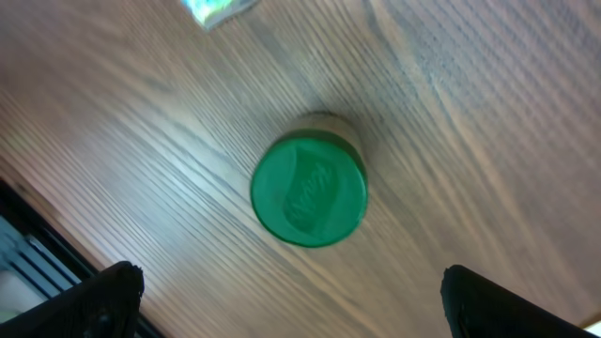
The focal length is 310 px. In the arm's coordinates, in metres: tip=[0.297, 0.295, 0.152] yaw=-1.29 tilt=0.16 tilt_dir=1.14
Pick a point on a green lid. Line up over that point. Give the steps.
Green lid: pixel (310, 178)
Spot straight below the gripper: (314, 189)
Gap right in the picture ≈ -0.002 m
Gap up in the picture ≈ 0.006 m
Picture right, in the arm's axes = (cos(yaw), sin(yaw)) = (cos(-1.29), sin(-1.29)) = (0.277, -0.961)
Picture up, in the arm's axes = (-sin(yaw), cos(yaw)) = (0.961, 0.277)
Move = gap right * picture right + gap up * picture up = -0.002 * (0.277, -0.961) + 0.006 * (0.961, 0.277) = (0.005, 0.004) m
New position = tip + move = (0.297, 0.295) + (0.005, 0.004) = (0.302, 0.299) m
Distance to move = sqrt(0.005^2 + 0.004^2) = 0.006 m
Already lined up (within 0.02 m)? 0.006 < 0.02, so yes
